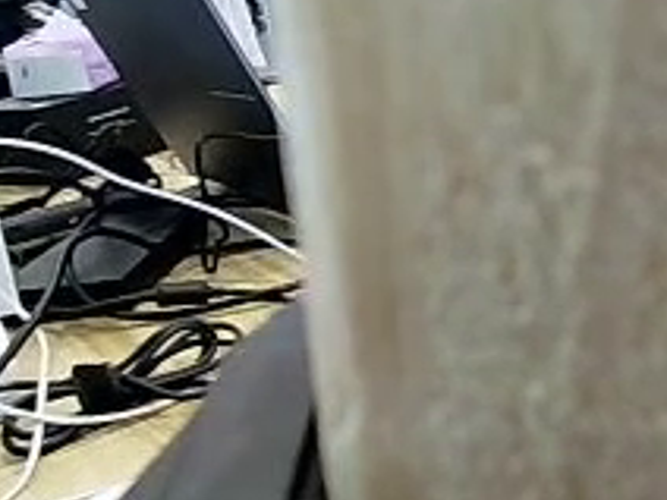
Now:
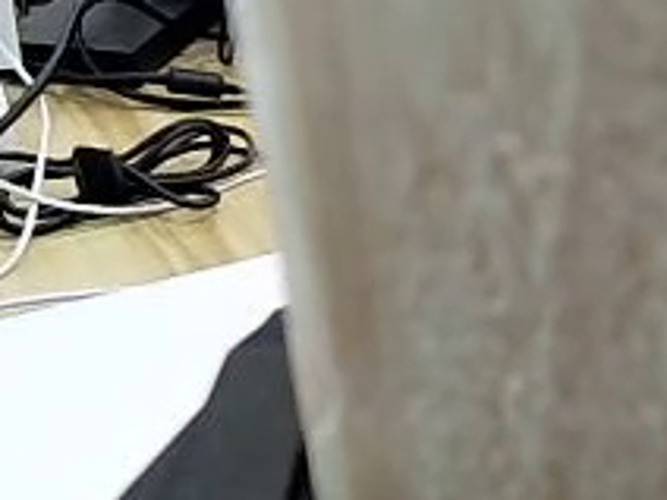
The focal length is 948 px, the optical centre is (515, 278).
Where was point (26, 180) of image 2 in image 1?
[30, 404]
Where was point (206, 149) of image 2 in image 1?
[196, 346]
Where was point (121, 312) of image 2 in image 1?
out of view
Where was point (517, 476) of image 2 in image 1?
moved
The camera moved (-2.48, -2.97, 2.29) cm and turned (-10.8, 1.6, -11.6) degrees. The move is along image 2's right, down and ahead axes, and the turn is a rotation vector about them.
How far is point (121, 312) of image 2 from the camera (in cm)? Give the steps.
Match in image 1: out of view, so can't triangulate
Estimated depth ≈ 36.5 cm
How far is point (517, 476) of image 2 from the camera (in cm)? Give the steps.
Match in image 1: it moved, so can't triangulate
Estimated depth ≈ 5.7 cm
